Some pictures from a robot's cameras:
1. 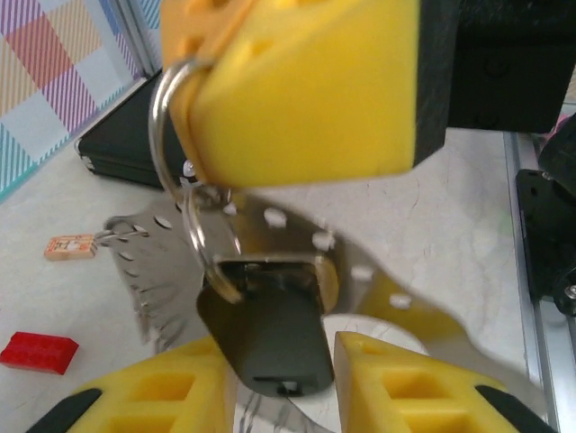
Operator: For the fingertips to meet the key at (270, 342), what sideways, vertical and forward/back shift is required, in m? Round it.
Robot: 0.00 m to the left, 0.02 m up and 0.01 m back, relative to the hand.
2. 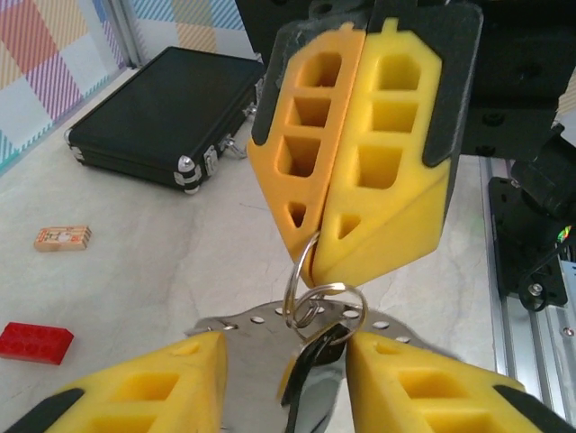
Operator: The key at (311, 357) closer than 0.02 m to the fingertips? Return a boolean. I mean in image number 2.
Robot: true
